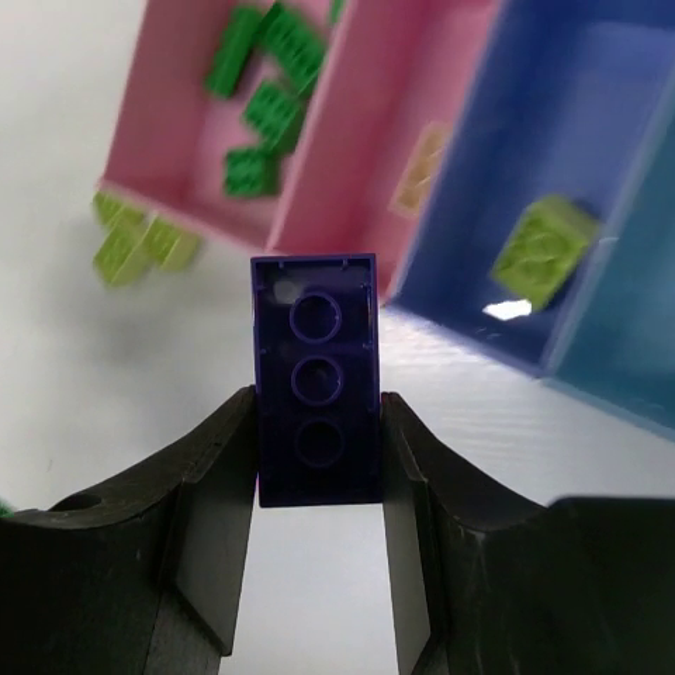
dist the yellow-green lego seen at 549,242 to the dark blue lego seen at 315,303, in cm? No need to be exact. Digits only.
16

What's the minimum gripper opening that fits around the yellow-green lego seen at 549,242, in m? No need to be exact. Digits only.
0.03

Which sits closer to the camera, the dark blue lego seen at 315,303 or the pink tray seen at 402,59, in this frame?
dark blue lego

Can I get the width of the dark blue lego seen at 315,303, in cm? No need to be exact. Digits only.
3

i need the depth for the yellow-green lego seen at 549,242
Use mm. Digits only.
258

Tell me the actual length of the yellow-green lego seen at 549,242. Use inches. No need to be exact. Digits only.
2

